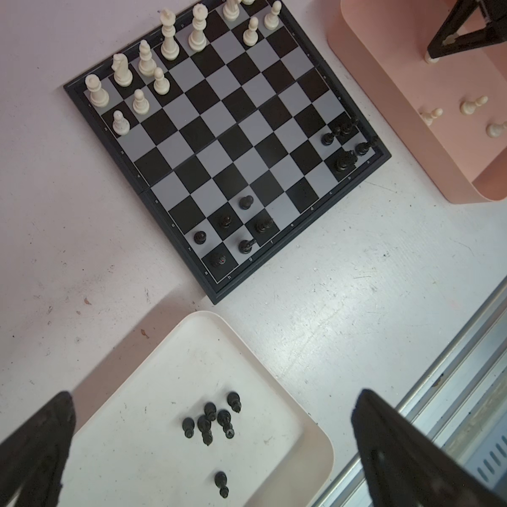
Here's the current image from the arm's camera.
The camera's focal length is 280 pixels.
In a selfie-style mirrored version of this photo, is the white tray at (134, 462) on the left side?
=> No.
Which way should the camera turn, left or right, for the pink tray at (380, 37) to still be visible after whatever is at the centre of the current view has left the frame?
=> Right.
